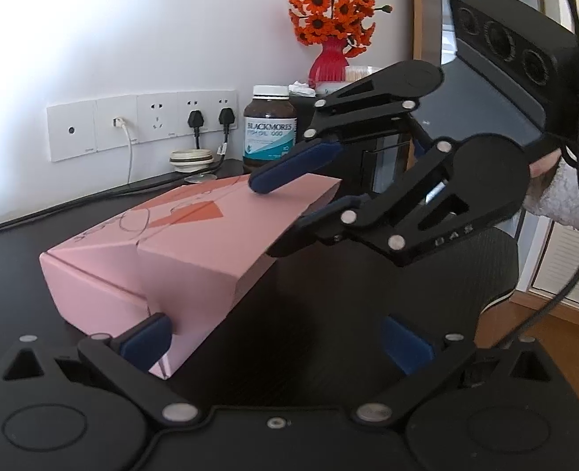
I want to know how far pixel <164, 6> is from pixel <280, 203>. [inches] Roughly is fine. 22 inches
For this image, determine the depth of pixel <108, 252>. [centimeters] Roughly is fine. 16 centimeters
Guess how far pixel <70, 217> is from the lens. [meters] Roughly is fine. 0.39 meters
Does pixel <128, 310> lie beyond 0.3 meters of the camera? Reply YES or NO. NO
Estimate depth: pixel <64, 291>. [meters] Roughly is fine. 0.18 meters
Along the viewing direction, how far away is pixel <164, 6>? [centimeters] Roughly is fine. 48 centimeters
